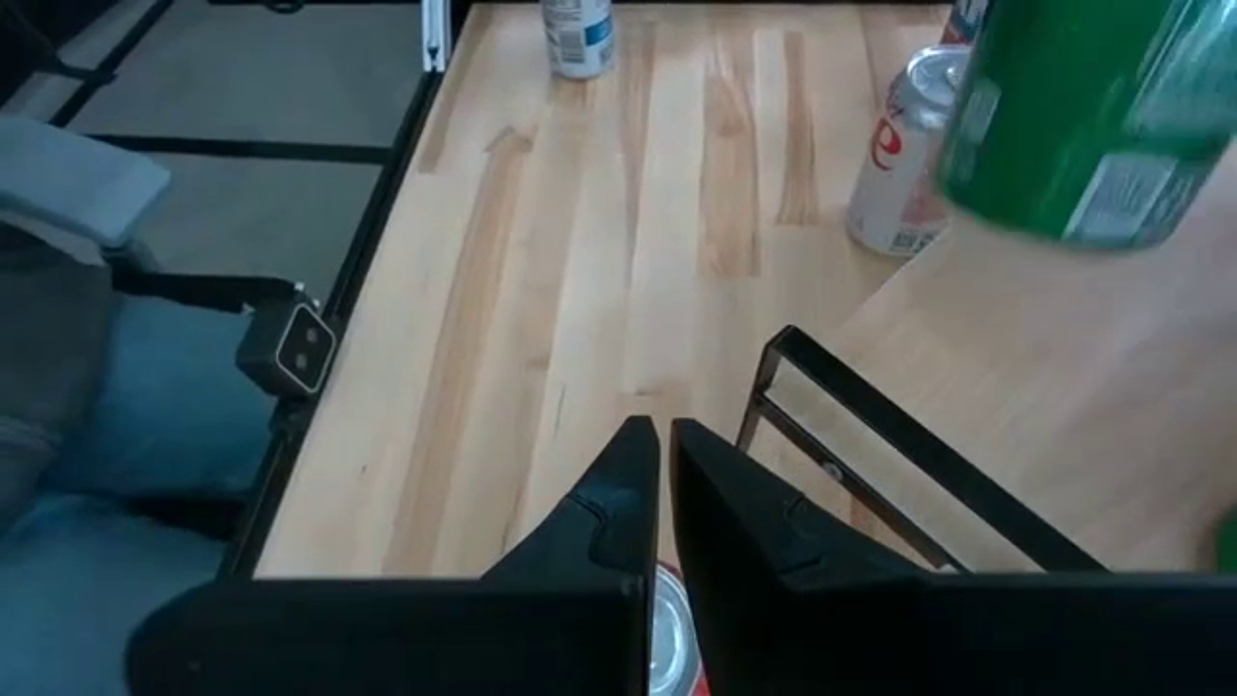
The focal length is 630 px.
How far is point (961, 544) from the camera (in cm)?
18.6
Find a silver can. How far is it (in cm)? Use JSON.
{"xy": [895, 213], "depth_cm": 38.7}
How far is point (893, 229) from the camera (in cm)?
39.7
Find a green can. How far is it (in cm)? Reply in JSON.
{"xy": [1093, 124], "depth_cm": 14.8}
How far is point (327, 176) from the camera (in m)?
1.72
